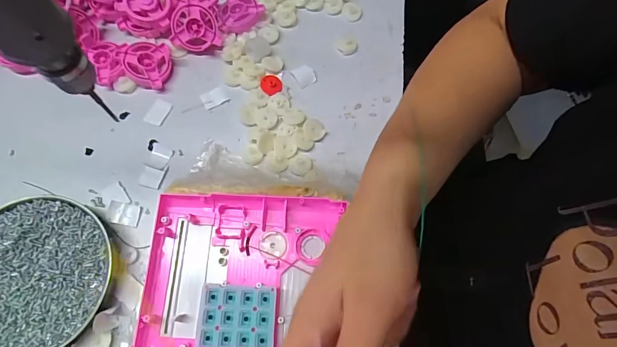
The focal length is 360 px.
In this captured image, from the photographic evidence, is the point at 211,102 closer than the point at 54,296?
No

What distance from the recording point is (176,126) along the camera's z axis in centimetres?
37.7

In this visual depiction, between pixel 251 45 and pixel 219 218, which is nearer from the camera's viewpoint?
pixel 219 218

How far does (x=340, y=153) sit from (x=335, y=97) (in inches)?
2.57

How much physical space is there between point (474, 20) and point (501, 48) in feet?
0.165

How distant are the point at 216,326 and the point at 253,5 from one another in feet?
1.105

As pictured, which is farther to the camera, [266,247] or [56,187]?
[56,187]

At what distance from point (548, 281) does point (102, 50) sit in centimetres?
45.0

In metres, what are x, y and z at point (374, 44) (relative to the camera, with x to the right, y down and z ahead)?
(0.077, -0.150, 0.417)

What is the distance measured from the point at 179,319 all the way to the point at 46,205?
6.43 inches

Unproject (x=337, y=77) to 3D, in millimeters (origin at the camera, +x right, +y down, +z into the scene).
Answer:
(33, -109, 405)

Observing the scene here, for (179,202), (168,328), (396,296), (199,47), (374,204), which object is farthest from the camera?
(199,47)

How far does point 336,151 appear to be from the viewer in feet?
1.223

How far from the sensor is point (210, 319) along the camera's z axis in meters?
0.279

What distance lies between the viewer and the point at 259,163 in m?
0.365

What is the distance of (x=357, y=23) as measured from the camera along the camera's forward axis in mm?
428

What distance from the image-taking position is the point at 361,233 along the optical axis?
0.203 m

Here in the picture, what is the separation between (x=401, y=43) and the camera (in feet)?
1.371

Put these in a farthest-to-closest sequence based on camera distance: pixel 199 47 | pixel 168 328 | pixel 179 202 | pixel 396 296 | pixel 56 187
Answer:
pixel 199 47 > pixel 56 187 > pixel 179 202 > pixel 168 328 > pixel 396 296

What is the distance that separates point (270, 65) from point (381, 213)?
0.827ft

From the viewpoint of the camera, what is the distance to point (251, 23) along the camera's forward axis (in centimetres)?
40.8

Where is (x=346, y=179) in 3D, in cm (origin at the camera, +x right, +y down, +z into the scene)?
(3.9, 0.6, 36.3)

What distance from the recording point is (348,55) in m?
0.414
